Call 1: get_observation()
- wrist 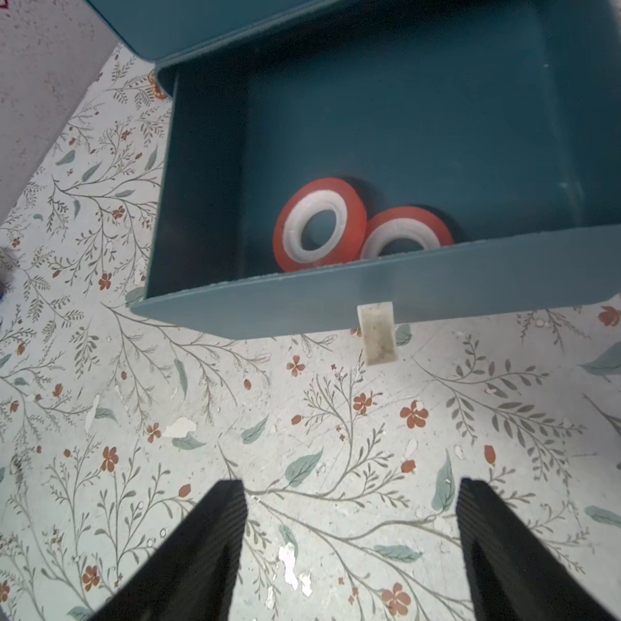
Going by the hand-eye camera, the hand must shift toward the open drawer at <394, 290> up.
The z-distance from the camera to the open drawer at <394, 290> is 12.8 cm.
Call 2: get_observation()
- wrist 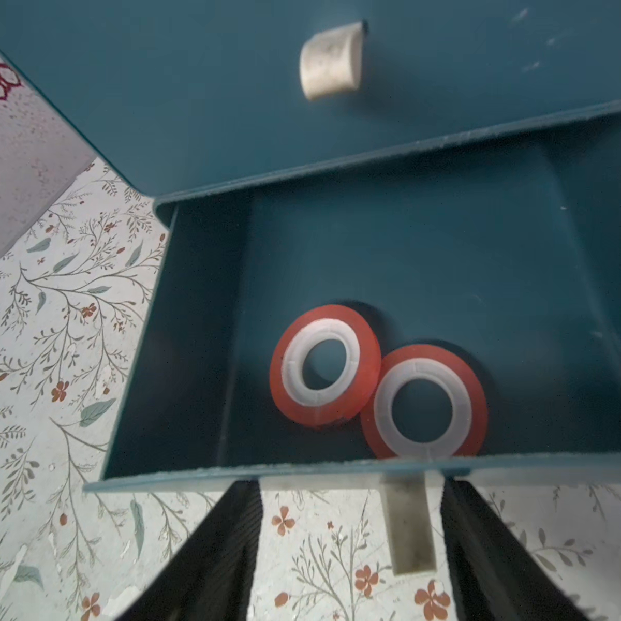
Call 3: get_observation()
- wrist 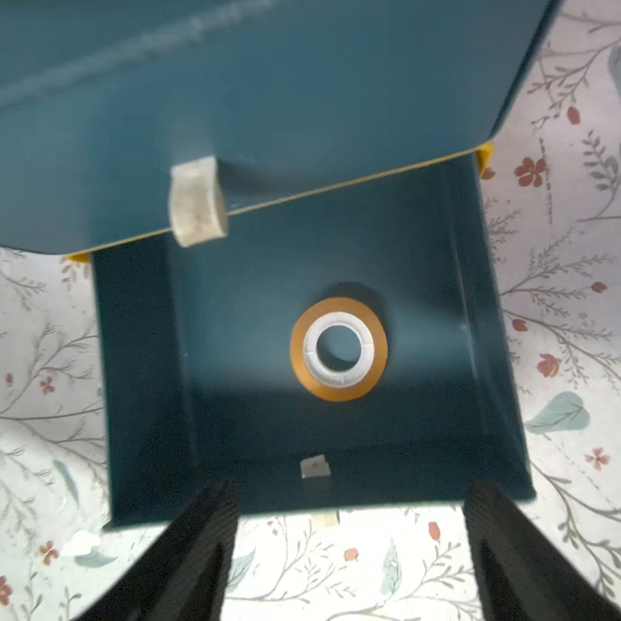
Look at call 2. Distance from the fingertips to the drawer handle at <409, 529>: 2.5 cm.
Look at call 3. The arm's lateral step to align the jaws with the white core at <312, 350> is 2.4 cm left.
